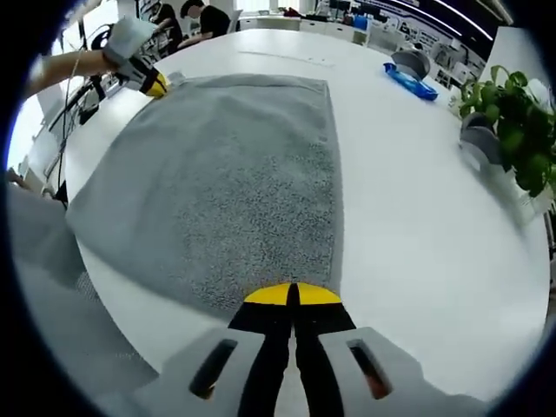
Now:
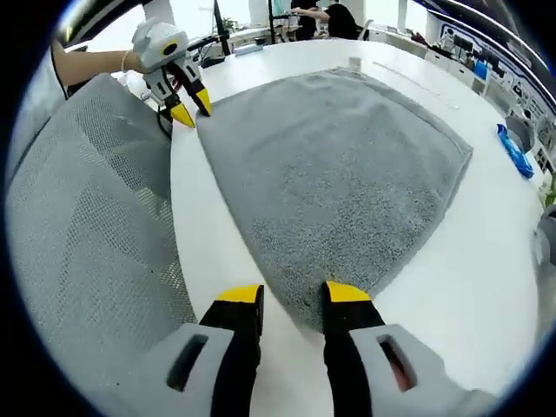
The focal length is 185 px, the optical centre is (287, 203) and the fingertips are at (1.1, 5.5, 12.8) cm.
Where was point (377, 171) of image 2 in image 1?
[256, 161]
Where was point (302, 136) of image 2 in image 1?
[172, 177]
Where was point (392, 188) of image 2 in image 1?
[279, 166]
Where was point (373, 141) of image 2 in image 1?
[235, 135]
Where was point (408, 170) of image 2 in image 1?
[282, 139]
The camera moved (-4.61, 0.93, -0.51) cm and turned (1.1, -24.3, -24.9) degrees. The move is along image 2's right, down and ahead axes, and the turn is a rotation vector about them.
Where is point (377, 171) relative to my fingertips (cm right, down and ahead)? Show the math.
Same point in image 1: (256, 161)
Lens distortion: too large to triangulate
Estimated depth ≈ 16.9 cm
Right of the camera ≈ 9.1 cm
Down from the camera ≈ -3.2 cm
From the fingertips = (right, down, depth) - fingertips = (9.1, -3.2, 16.9) - (1.1, 5.5, 12.8) = (8.0, -8.7, 4.1) cm
Between the fingers? no
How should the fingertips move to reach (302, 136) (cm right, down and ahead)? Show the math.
Same point in image 1: (172, 177)
Lens distortion: too large to triangulate
Estimated depth ≈ 20.3 cm
Right of the camera ≈ 1.7 cm
Down from the camera ≈ -7.7 cm
From the fingertips = (right, down, depth) - fingertips = (1.7, -7.7, 20.3) - (1.1, 5.5, 12.8) = (0.6, -13.2, 7.5) cm
Between the fingers? no
